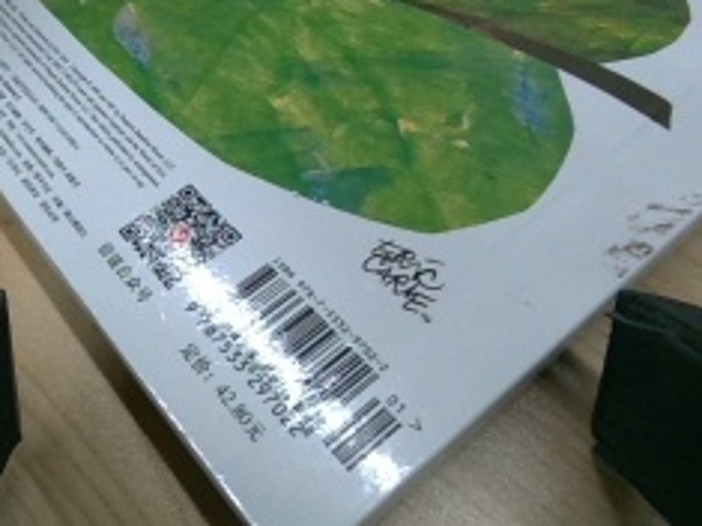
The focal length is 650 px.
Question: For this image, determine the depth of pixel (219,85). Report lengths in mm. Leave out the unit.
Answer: 111

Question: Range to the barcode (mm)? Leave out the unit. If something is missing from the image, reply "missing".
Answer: 85

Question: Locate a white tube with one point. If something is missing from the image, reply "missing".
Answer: missing

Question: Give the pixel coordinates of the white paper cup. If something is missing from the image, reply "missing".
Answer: missing

